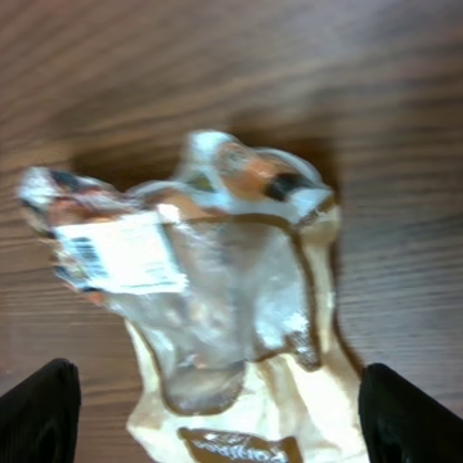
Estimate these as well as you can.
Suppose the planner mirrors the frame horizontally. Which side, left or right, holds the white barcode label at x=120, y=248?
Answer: right
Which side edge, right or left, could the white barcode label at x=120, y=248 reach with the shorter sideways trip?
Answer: left
